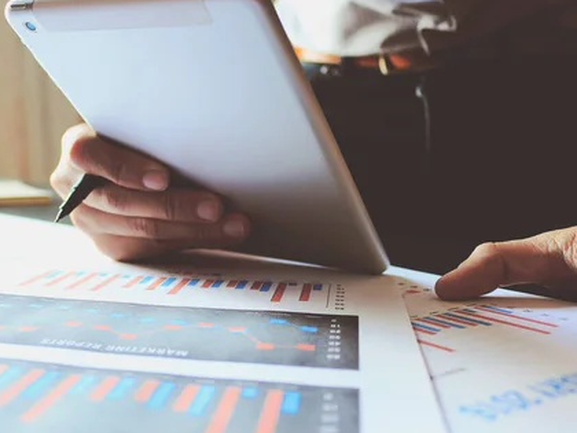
depth check: the pen vs the tablet at (x=209, y=106), which is farther
Use a full sentence.

Looking at the pen and the tablet at (x=209, y=106), the one further back is the pen.

How wide is the pen, for grasping purposes? Use a full sentence.

The pen measures 0.4 inches across.

